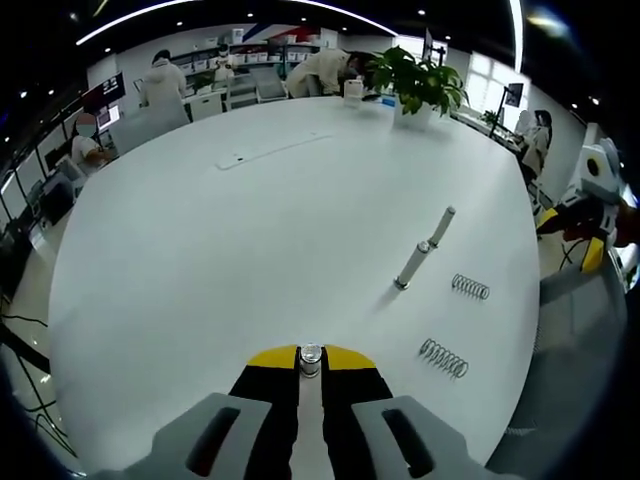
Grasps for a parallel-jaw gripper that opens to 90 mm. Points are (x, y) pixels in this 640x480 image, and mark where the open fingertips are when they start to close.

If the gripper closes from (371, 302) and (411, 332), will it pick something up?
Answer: No

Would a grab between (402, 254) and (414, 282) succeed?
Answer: Yes

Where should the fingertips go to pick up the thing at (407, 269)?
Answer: [[408, 255], [415, 280]]

